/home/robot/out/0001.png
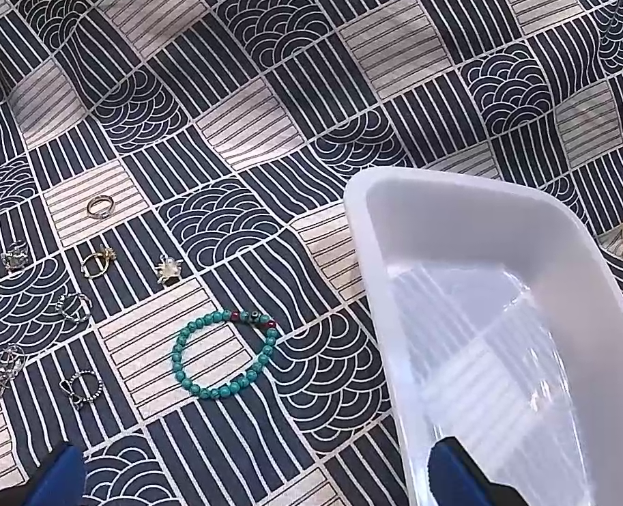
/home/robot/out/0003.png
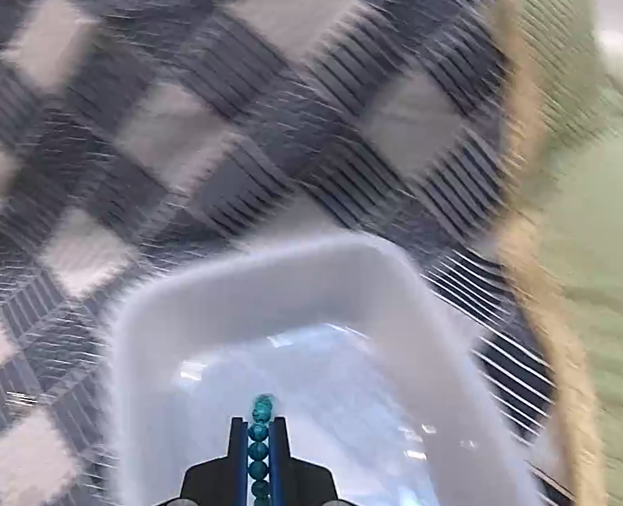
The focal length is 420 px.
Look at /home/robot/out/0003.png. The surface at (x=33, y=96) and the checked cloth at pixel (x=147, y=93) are eleven centimetres apart.
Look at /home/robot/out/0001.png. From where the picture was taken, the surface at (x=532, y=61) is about thirty-one centimetres away.
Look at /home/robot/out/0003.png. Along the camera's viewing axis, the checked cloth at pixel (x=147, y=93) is thirty-two centimetres out.
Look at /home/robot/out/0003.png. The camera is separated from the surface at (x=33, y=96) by thirty centimetres.
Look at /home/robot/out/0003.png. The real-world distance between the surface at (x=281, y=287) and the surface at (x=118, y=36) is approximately twenty-five centimetres.
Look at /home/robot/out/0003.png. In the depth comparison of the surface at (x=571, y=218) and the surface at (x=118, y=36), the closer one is the surface at (x=118, y=36).
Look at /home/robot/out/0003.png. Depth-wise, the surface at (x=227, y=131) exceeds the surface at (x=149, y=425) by twelve centimetres.
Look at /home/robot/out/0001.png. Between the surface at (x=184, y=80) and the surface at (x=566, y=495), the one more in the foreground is the surface at (x=566, y=495).
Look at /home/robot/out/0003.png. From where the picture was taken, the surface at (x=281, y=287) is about thirty-one centimetres away.
